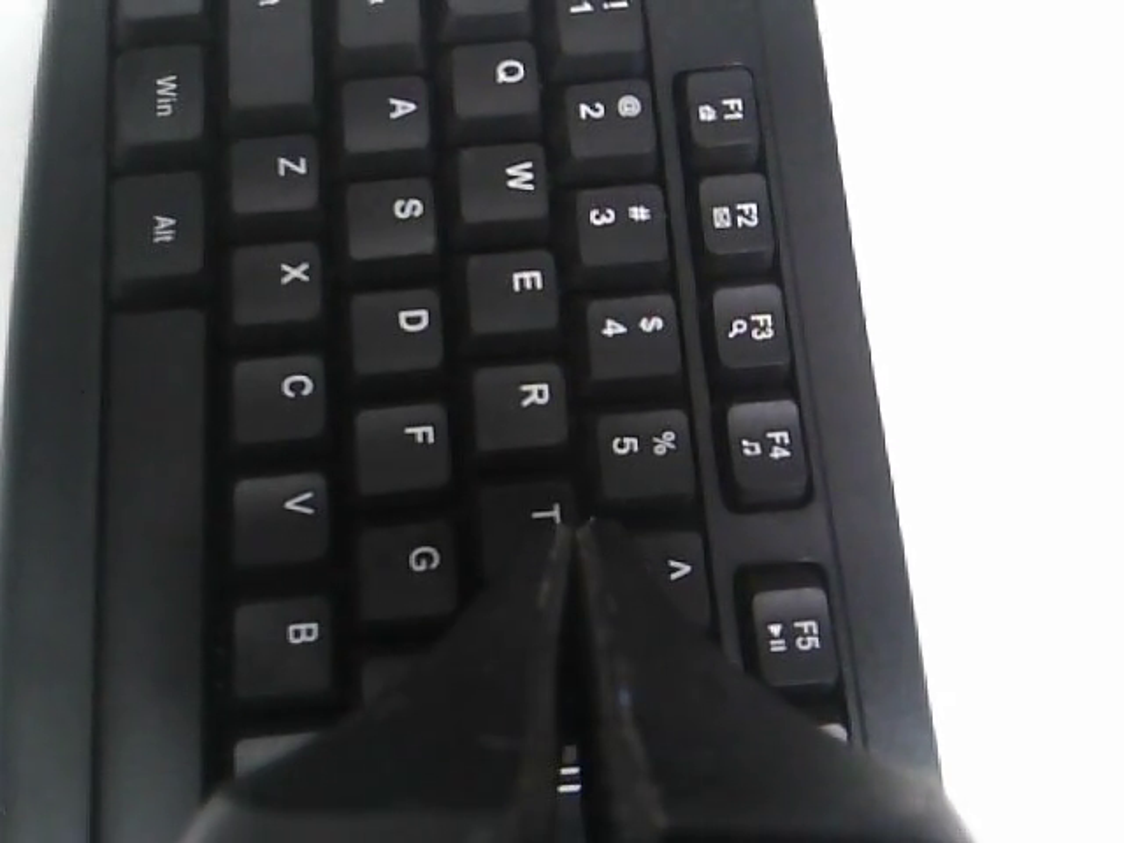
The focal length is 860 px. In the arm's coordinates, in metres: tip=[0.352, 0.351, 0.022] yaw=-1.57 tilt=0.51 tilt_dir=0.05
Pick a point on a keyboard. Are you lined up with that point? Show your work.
Keyboard: at (399, 288)
Spot straight below the gripper: (571, 622)
Gap right in the image ≈ -0.029 m
Gap up in the image ≈ 0.052 m
Image right, in the arm's axes = (cos(yaw), sin(yaw)) = (cos(-1.57), sin(-1.57)) = (0.001, -1.000)
Image up, in the arm's axes = (-sin(yaw), cos(yaw)) = (1.000, 0.001)
Move = gap right × image right + gap up × image up = -0.029 × (0.001, -1.000) + 0.052 × (1.000, 0.001) = (0.052, 0.029) m
Goal = tip + move = (0.352, 0.351) + (0.052, 0.029) = (0.404, 0.380) m
Distance to move = √(0.052² + 0.029²) = 0.060 m
Lined up (within 0.02 m)? 0.060 ≥ 0.02, so no
